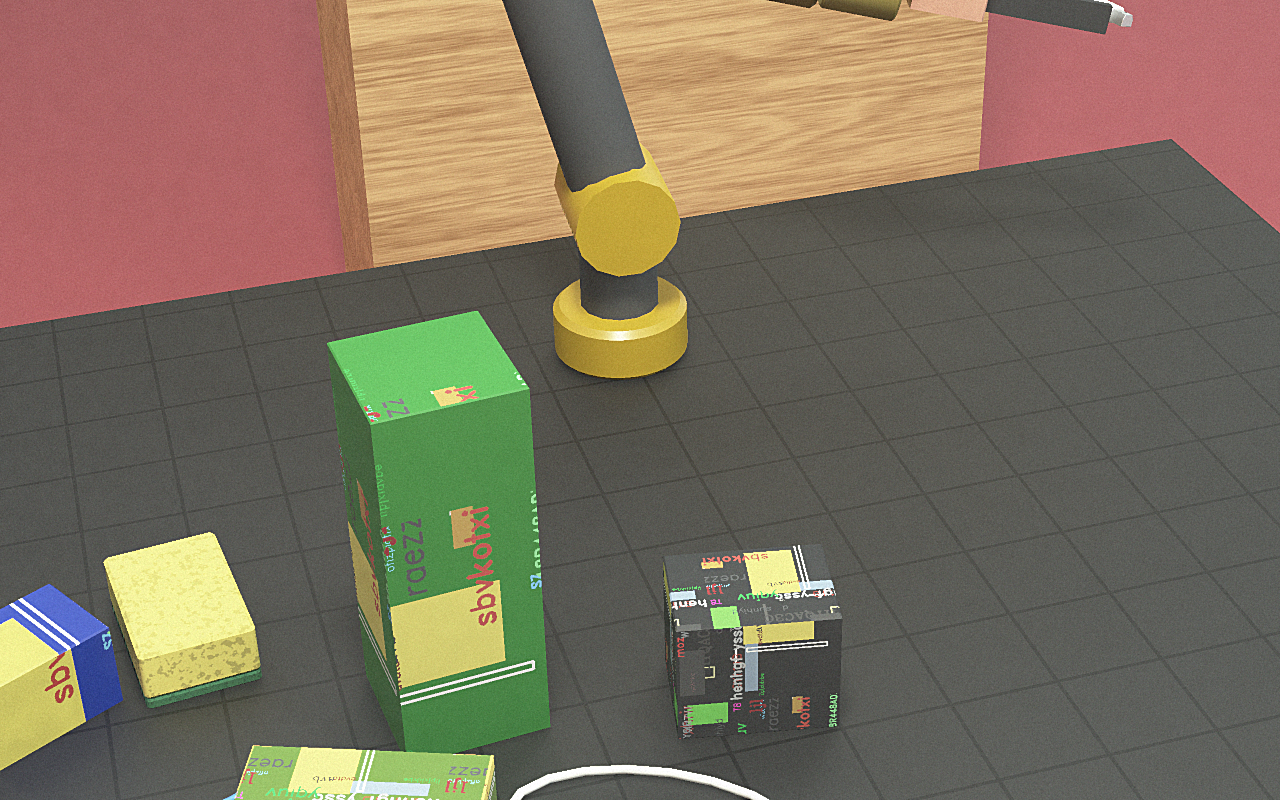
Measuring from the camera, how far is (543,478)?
1.282m

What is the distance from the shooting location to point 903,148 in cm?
247.3

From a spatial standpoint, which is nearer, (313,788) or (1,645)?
(313,788)

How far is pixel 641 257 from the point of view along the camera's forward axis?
4.364ft

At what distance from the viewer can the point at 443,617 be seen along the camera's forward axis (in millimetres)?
1037

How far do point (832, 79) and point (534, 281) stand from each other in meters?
1.002

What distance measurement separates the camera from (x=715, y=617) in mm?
1058

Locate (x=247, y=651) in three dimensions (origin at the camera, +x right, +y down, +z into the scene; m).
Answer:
(-0.199, 0.128, 1.122)

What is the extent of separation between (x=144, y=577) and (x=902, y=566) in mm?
404

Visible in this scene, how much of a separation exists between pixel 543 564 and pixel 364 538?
183 millimetres

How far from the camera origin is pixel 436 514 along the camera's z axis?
3.300 ft

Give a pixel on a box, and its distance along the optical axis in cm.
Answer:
(443, 531), 101.2 cm

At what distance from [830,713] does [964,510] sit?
202 mm

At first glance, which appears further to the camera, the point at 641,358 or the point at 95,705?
the point at 641,358

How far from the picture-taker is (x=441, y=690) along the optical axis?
1.059 m

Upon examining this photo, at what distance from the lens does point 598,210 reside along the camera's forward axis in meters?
1.307

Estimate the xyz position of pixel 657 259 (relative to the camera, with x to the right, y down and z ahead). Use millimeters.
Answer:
(11, -85, 1333)

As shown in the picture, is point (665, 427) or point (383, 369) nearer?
point (383, 369)
